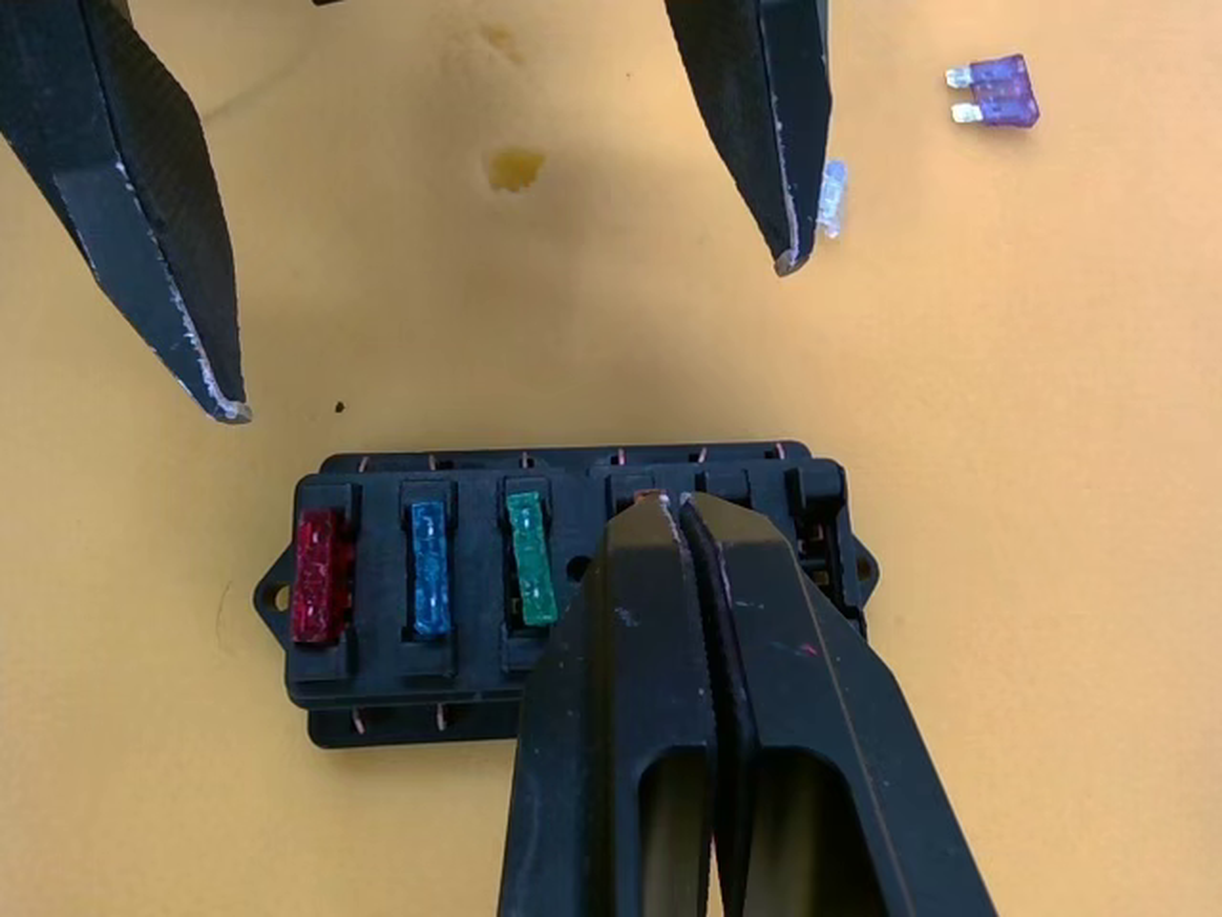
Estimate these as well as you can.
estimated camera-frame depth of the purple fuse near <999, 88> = 0.178m
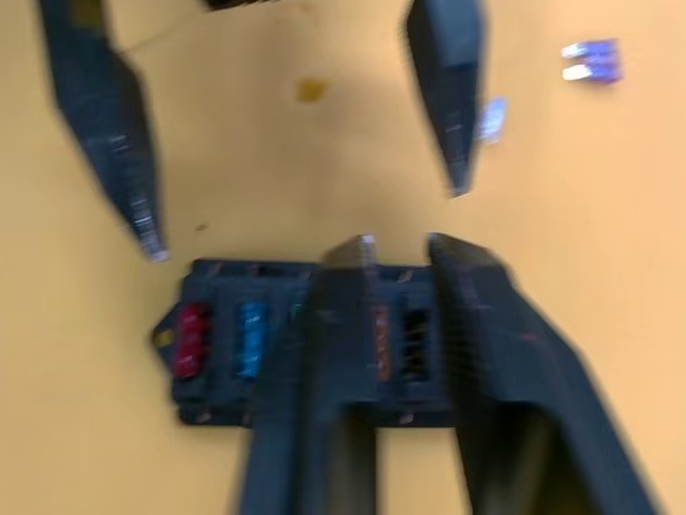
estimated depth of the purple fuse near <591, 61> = 0.204m
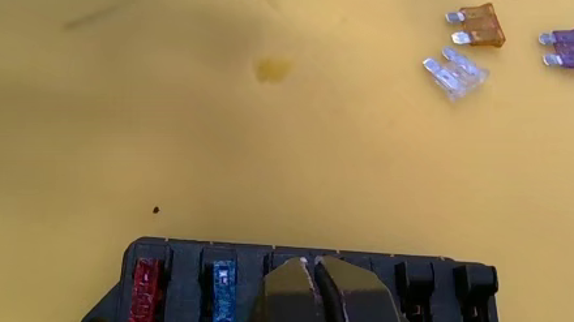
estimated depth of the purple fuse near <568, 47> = 0.195m
